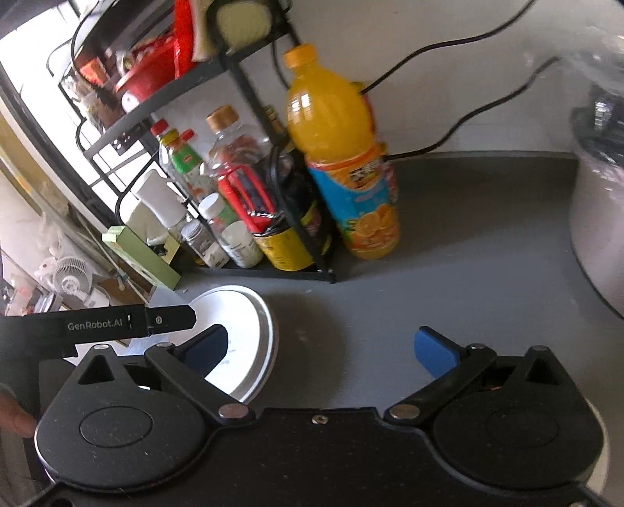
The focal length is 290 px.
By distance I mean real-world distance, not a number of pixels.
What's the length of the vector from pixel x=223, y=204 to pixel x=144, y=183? around 5.6 in
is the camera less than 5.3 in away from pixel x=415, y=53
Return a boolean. false
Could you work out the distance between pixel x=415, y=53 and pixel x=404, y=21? around 2.4 in
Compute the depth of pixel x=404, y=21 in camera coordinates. around 10.4 in
